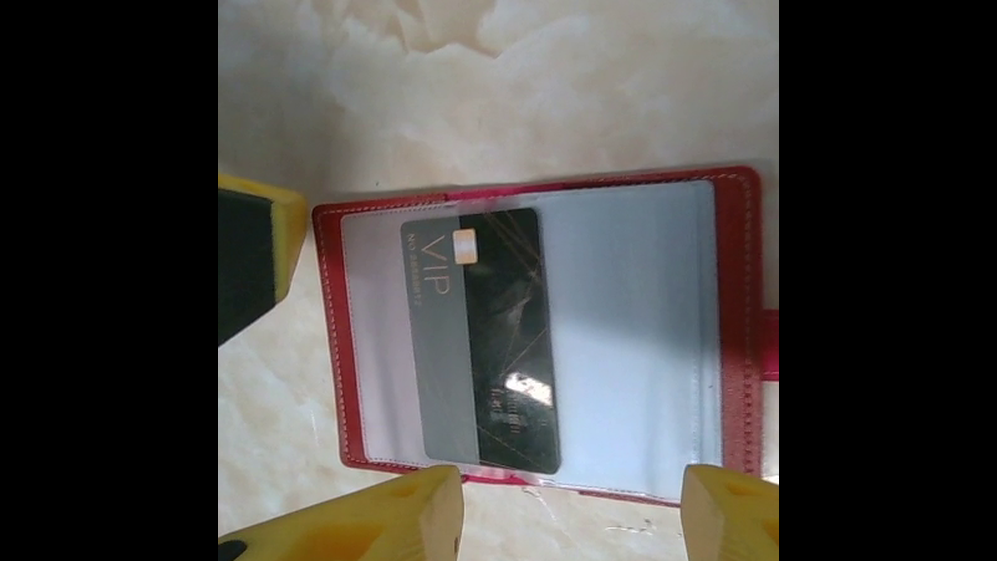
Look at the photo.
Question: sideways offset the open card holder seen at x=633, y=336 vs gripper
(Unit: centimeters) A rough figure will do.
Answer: Right 2cm

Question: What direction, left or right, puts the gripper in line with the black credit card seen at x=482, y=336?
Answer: Left

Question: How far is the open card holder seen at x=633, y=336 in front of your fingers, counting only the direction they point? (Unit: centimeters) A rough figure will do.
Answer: Roughly 7cm

